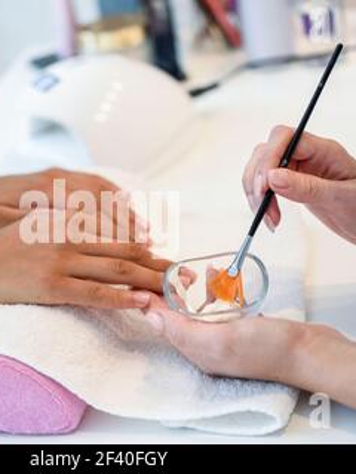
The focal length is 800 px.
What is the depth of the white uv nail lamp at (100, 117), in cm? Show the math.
Endpoints: (21, 112), (193, 111)
Real size ≈ 18.8 cm
Size in pixels = √((193 - 21)² + (112 - 111)²) = 172 px
Depth = focal length × real size / size in pixels = 800 × 18.8 / 172 = 87.4 cm
